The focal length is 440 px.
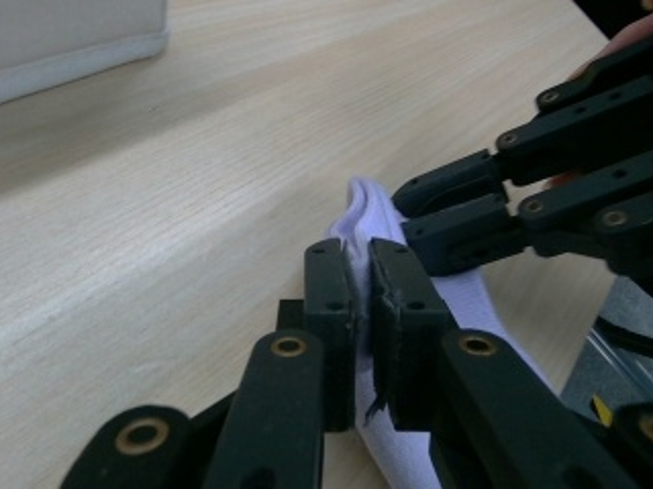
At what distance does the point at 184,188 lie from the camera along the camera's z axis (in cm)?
15.2

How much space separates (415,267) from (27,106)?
0.13 m

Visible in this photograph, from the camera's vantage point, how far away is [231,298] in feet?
0.47

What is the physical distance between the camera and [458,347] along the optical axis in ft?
0.22

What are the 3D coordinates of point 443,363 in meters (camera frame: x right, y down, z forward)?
(0.018, 0.018, 0.067)

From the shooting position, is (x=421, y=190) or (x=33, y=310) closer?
(x=33, y=310)

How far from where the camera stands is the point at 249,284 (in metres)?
0.15

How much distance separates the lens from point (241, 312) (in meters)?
0.14

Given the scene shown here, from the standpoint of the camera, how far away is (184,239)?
14.4 cm

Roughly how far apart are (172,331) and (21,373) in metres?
0.04

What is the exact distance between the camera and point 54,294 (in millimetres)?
120

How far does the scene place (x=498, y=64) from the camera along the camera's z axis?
0.30 m

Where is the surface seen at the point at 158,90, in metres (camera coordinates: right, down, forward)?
(-0.063, -0.057, 0.164)

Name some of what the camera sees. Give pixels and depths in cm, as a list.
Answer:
- sock (368, 219): 13.8 cm

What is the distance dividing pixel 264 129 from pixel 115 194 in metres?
0.07

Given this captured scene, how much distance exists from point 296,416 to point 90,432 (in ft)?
0.27

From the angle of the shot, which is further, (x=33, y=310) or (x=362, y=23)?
(x=362, y=23)

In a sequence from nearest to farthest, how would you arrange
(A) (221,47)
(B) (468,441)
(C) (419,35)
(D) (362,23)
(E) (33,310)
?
(B) (468,441) < (E) (33,310) < (A) (221,47) < (D) (362,23) < (C) (419,35)
